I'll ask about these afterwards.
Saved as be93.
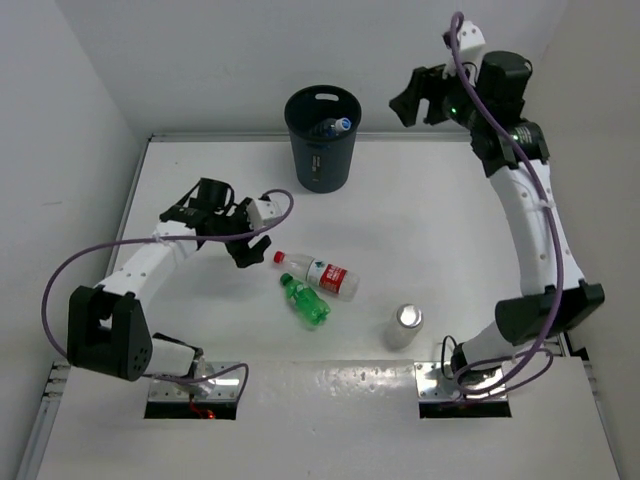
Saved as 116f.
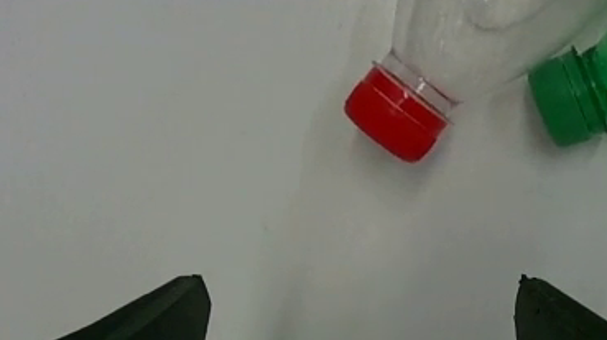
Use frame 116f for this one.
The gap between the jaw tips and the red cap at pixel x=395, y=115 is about 7.1 centimetres.
